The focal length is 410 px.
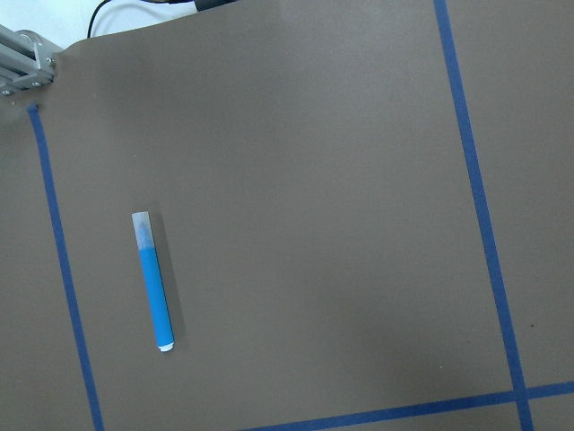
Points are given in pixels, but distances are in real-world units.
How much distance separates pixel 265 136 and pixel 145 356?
242mm

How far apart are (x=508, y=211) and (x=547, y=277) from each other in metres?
0.065

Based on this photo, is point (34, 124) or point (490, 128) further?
point (34, 124)

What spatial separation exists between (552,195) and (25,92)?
50.7 centimetres

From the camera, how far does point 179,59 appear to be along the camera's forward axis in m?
0.398

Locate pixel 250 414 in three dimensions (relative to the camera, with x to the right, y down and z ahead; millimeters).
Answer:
(-34, 189, 390)

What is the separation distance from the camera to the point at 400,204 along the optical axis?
372 millimetres

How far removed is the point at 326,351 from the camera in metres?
0.381

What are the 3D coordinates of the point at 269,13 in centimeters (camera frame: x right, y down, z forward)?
(-1.7, -18.7, 38.7)

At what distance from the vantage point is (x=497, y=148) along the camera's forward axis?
36.1 centimetres

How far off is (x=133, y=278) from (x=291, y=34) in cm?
27.7

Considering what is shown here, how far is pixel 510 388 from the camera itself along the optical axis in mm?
359

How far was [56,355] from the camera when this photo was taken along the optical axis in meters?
0.415

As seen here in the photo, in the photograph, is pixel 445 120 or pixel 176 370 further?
pixel 176 370

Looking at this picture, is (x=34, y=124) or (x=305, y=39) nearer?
(x=305, y=39)

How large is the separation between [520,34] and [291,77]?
0.203 m

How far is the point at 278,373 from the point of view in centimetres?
38.6

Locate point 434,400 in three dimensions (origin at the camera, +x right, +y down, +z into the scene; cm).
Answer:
(13.1, 16.5, 36.8)

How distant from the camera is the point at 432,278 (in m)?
0.368

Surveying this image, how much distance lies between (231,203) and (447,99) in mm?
217

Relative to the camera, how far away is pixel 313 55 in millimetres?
382
